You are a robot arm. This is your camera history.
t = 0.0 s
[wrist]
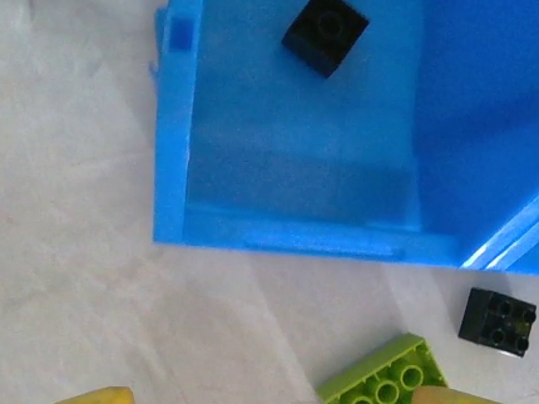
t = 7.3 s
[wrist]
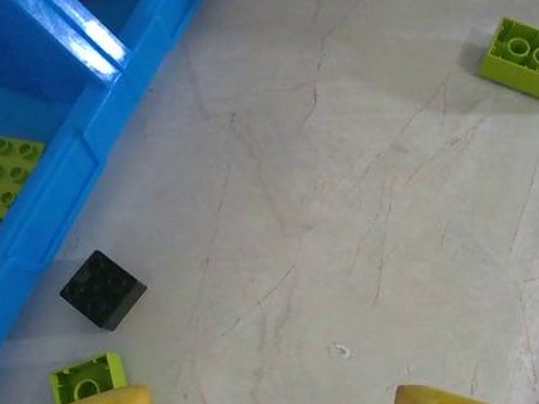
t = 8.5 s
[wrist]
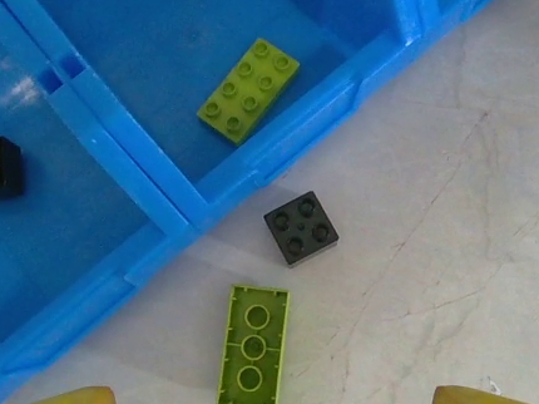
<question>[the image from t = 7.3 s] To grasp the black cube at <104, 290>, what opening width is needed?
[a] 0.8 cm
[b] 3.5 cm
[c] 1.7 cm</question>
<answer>b</answer>
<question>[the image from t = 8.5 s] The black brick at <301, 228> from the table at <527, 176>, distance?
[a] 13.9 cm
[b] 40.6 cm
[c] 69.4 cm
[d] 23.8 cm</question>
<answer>a</answer>
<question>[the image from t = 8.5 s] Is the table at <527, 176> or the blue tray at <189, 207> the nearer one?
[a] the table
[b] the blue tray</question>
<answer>b</answer>
